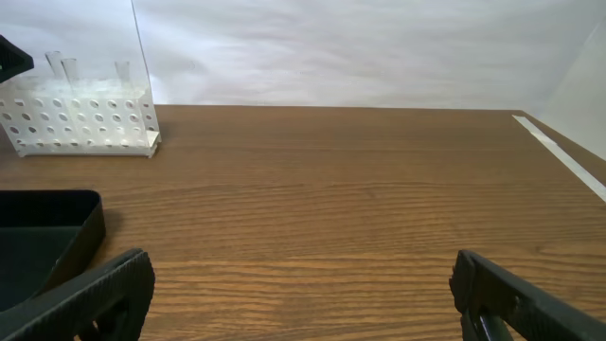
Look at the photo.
1. is the gripper right of the tray @ 43,236?
yep
2. Horizontally in the frame, is the hand to the right or left of the rack @ 81,116?
right
3. If the rack @ 81,116 is your reference, is the tray @ 43,236 up or down in this image?
down
